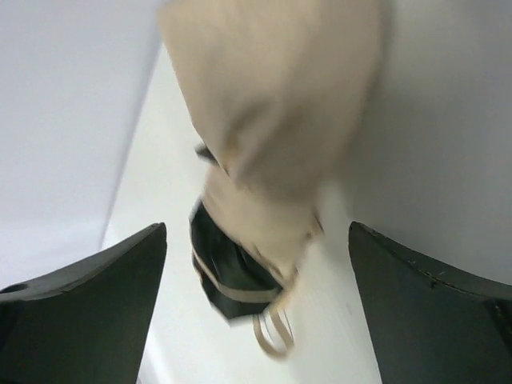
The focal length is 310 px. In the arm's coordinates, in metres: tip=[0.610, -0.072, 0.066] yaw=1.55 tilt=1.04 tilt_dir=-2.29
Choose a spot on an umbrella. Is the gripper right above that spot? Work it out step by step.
Umbrella: at (257, 241)
Where the gripper would land: (257, 229)
Offset right in the image: about 0.003 m
Offset up in the image: about -0.004 m
Image right, in the arm's axes = (cos(yaw), sin(yaw)) = (cos(1.55), sin(1.55)) = (0.021, 1.000)
Image up, in the arm's axes = (-sin(yaw), cos(yaw)) = (-1.000, 0.021)
Move = offset right * image right + offset up * image up = 0.003 * (0.021, 1.000) + (-0.004) * (-1.000, 0.021) = (0.004, 0.003) m
New position = tip + move = (0.610, -0.072) + (0.004, 0.003) = (0.614, -0.069) m
Distance to move = sqrt(0.004^2 + 0.003^2) = 0.005 m
Lined up (within 0.02 m)? 0.005 < 0.02, so yes
